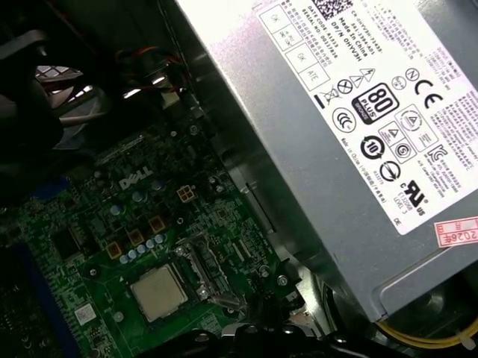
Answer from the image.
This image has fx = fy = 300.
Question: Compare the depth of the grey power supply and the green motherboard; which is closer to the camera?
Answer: Looking at the grey power supply and the green motherboard, what sits nearer the lens is the grey power supply.

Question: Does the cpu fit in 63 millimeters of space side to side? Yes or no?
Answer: Yes.

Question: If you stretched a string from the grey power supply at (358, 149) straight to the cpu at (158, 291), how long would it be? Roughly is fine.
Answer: The Euclidean distance from the grey power supply to the cpu measures 180 millimeters.

